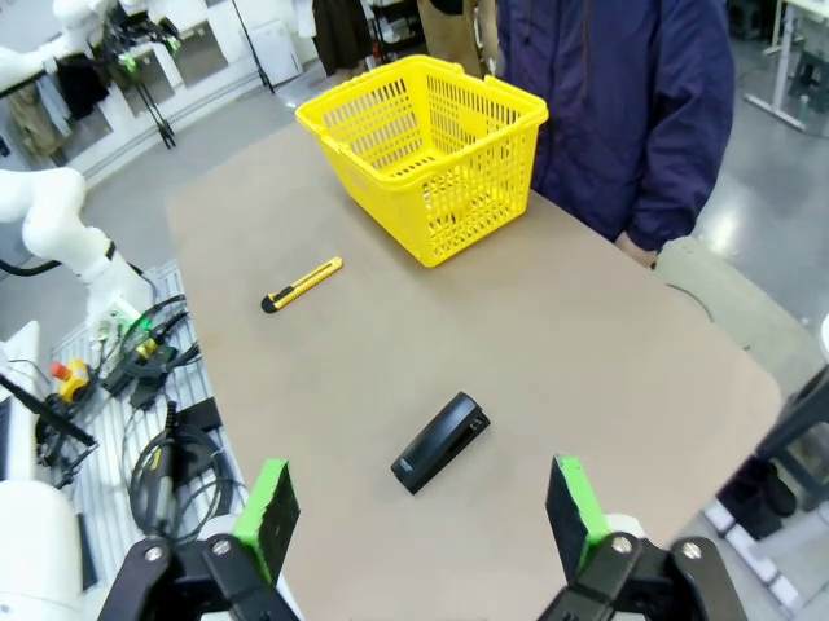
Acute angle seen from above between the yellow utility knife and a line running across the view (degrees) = 33
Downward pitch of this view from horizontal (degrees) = 49
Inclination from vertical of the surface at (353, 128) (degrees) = 6
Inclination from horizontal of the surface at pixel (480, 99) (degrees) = 87
